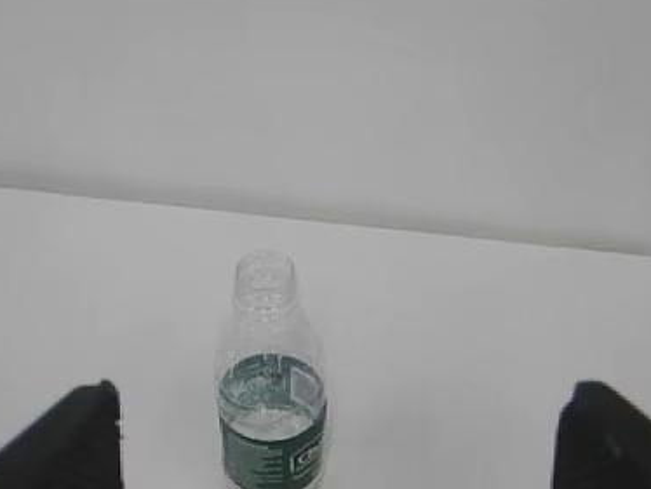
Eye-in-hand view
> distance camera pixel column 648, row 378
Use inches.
around 22.9 in
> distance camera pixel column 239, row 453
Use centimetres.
around 46.4 cm
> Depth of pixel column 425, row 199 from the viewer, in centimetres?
around 68.4 cm
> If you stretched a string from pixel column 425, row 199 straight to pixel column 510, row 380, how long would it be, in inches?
around 6.8 in
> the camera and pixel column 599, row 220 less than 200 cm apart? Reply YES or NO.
YES
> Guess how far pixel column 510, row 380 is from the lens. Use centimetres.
around 57.9 cm
